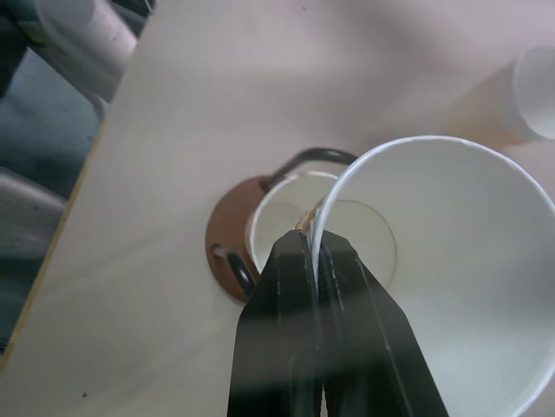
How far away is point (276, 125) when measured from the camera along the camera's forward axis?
28.6cm

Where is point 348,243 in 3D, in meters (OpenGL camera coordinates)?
(0.017, -0.008, -0.078)

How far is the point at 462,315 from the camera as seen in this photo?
112 mm

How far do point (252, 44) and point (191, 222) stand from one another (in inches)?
6.23

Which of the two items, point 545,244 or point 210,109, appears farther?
point 210,109

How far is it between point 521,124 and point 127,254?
304 millimetres

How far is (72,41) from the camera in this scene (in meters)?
0.39

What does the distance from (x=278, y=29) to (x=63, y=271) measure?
0.26 meters

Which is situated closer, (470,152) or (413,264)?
(470,152)

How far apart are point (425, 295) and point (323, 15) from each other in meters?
0.27

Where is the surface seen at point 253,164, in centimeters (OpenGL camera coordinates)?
(-1.6, 3.5, -27.7)

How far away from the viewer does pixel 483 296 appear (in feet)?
0.35

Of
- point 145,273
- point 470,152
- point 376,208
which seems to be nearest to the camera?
point 470,152

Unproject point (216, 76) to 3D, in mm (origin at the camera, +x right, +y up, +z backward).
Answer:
(-46, 107, -278)

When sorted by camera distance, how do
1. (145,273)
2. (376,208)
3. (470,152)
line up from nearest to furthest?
(470,152) < (376,208) < (145,273)

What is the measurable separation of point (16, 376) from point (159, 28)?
27.2 centimetres

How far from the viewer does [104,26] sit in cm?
42.0

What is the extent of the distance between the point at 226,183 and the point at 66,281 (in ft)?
0.44

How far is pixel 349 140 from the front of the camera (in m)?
0.30

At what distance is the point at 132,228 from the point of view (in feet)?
0.83

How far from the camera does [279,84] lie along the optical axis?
0.29 meters

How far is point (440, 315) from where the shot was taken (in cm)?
12.0

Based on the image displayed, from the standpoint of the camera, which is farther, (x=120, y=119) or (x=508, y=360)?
(x=120, y=119)
